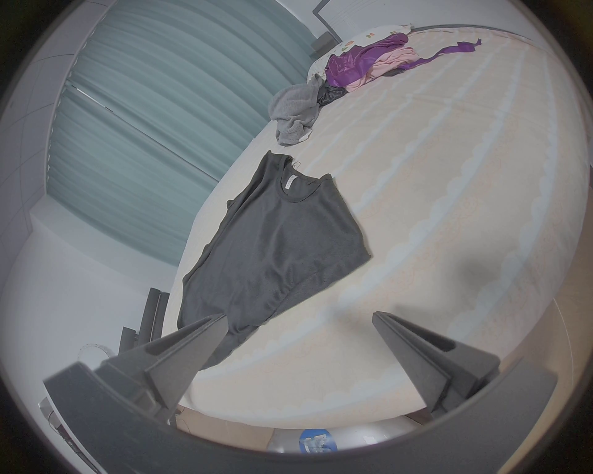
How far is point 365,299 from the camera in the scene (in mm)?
125

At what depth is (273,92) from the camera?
1.103 metres

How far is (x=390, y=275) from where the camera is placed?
119 mm

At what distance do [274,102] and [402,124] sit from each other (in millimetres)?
401

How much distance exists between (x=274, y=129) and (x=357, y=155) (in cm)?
66.9

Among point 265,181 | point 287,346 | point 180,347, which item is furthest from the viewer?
point 265,181

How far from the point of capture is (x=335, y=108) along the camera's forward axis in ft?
1.139

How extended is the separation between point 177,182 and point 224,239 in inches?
61.06

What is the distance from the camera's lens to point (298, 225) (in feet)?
0.747

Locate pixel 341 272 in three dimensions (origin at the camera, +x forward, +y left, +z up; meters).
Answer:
(0.150, -0.044, -0.034)

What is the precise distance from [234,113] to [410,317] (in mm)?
1684

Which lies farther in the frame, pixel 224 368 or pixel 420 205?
pixel 224 368

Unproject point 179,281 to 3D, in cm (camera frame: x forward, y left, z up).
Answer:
(70.1, 60.5, -23.0)

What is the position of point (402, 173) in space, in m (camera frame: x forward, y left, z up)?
(0.148, -0.117, 0.070)

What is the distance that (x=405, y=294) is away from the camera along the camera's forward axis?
0.340ft

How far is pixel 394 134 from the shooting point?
0.177m

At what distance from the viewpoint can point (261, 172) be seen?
388 mm

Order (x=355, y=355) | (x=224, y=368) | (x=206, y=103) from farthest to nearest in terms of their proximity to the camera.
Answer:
(x=206, y=103), (x=224, y=368), (x=355, y=355)

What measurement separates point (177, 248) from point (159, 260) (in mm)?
435

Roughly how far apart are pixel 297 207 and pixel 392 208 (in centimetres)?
14.2

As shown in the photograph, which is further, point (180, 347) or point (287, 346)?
point (287, 346)

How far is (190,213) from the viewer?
5.481 feet

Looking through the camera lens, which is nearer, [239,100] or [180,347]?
[180,347]
